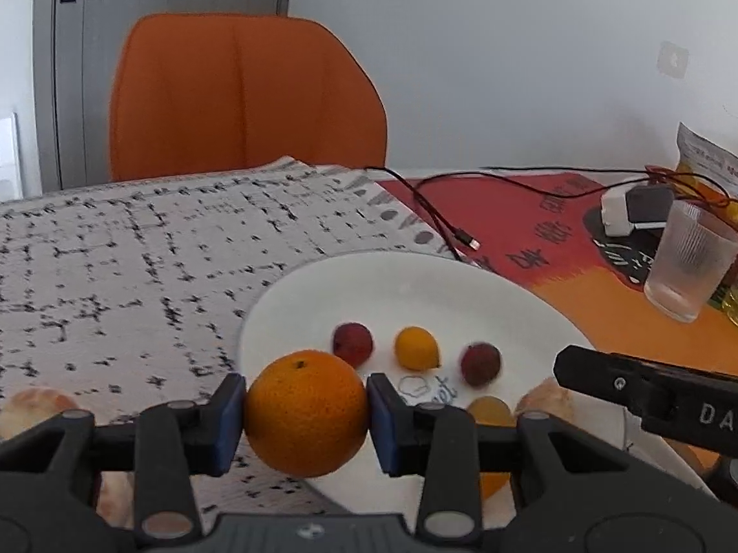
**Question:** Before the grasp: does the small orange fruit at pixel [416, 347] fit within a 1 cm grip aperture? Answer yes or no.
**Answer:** no

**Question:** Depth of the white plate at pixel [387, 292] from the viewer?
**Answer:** It's 29.9 cm away.

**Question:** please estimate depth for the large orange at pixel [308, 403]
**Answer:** Approximately 12.3 cm.

